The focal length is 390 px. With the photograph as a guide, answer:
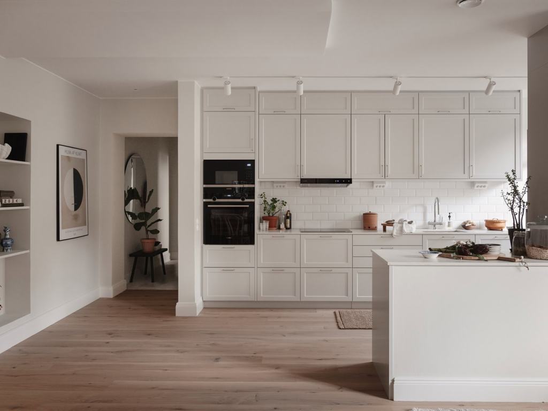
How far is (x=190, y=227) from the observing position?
4.52 meters

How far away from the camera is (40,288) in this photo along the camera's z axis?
396 cm

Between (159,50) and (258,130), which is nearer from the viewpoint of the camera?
(159,50)

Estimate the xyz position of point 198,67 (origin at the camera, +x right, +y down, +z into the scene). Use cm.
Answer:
(-77, -141, 394)

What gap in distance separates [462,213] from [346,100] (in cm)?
223

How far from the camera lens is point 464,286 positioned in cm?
257

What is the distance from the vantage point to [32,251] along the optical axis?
3830 mm

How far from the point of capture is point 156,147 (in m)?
7.09

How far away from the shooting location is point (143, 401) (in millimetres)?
2594

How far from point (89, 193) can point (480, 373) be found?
4595 mm

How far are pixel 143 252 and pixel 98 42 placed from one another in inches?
147

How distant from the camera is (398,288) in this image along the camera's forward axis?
2578 mm

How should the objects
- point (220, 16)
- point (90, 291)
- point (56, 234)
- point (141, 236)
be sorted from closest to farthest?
point (220, 16) < point (56, 234) < point (90, 291) < point (141, 236)

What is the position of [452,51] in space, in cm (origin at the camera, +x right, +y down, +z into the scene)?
(163, -141, 352)

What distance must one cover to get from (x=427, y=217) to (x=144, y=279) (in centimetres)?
445

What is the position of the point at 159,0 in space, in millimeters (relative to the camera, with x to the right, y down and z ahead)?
(-729, -1300, 2453)

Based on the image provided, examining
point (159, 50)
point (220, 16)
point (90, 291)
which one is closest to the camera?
point (220, 16)

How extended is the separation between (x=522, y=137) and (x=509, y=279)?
10.3 ft

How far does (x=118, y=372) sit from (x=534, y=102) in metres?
3.96

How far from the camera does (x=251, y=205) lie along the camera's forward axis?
15.6 feet

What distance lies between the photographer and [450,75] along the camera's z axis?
4211 millimetres

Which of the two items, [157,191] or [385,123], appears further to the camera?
[157,191]

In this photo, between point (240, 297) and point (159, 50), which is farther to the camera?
point (240, 297)
